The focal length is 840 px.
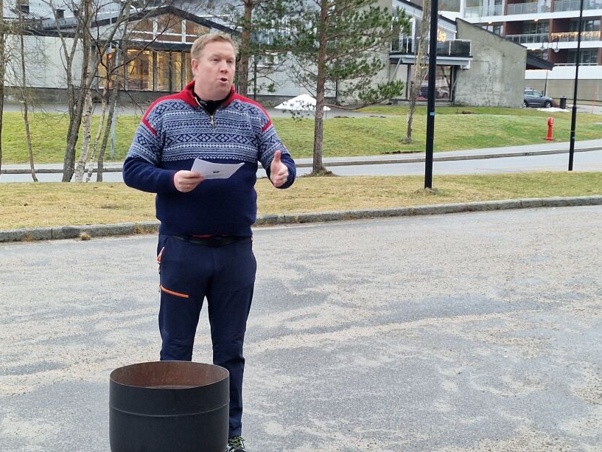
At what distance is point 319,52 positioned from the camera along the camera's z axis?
20.7 metres

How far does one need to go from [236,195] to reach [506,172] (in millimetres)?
21415

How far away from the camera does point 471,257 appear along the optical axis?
32.4 ft

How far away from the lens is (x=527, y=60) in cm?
6489

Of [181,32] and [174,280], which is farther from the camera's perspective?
[181,32]

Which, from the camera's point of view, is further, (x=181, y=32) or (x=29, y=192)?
(x=181, y=32)

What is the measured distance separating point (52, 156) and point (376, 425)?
91.0ft

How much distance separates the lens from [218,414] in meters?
3.28

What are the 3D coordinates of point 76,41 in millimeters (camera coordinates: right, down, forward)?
(-6106, -5007, 22880)

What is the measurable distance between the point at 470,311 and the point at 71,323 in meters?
3.39

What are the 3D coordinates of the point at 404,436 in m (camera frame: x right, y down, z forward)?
(0.56, 1.14, 4.52)

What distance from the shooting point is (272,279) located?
28.2 feet

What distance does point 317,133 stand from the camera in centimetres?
2179

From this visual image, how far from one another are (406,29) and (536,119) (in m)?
27.8

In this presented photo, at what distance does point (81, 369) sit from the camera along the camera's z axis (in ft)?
18.4

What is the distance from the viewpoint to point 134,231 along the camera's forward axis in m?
11.4

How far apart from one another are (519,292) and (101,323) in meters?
3.96

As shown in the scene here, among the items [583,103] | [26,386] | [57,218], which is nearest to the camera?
[26,386]

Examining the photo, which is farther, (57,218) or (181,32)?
(181,32)

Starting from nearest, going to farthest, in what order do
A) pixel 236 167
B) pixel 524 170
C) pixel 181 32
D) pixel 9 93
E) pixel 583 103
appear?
1. pixel 236 167
2. pixel 524 170
3. pixel 9 93
4. pixel 181 32
5. pixel 583 103

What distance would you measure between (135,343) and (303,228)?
6.19m

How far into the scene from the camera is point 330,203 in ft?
47.0

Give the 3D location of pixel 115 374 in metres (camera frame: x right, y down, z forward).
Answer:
(-0.75, 0.60, 3.38)
